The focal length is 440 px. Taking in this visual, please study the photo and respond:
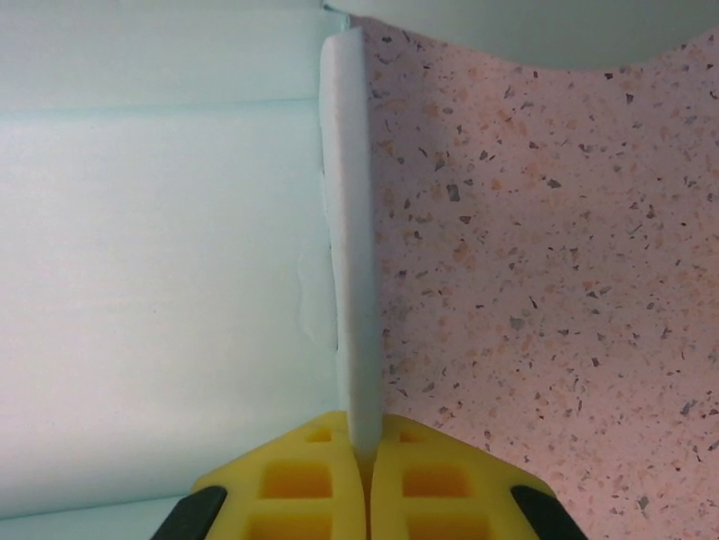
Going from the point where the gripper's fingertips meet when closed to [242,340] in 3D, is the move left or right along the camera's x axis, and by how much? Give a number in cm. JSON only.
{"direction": "left", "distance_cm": 3.2}

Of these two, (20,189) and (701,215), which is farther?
(701,215)

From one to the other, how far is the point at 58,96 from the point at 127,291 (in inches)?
1.86

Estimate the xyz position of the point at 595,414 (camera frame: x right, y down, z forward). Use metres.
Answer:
(0.069, 0.041, 0.128)

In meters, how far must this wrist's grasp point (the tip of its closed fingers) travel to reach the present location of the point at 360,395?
0.02

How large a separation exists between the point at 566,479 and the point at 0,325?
0.16 metres

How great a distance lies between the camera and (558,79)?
0.12m

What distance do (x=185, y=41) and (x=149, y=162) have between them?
30 millimetres

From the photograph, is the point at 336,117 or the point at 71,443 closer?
the point at 336,117

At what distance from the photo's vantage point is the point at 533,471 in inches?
5.04

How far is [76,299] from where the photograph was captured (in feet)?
0.35

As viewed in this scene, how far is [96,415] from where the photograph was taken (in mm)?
110

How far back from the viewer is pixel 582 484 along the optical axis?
0.13 meters

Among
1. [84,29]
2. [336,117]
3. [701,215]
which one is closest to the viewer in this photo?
[336,117]

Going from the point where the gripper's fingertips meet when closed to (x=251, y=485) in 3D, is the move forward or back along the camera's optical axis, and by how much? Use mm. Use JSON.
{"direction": "back", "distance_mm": 29}

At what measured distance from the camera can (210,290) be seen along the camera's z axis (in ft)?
0.36

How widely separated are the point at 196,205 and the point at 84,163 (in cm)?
2.7

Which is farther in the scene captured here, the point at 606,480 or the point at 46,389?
the point at 606,480

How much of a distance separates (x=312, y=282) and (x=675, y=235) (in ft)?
0.34

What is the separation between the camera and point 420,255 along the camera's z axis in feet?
0.38

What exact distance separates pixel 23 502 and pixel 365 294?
10.9 cm

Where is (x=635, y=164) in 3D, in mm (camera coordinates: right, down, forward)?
(76, -30, 121)

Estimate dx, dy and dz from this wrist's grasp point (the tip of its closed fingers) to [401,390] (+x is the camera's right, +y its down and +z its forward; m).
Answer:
(0.010, -0.003, 0.027)

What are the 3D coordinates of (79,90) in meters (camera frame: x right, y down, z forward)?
(-0.065, -0.042, 0.100)

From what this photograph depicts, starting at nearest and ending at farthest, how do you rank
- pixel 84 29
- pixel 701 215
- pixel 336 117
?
pixel 336 117, pixel 84 29, pixel 701 215

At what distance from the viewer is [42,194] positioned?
0.10 m

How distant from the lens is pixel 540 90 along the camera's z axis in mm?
116
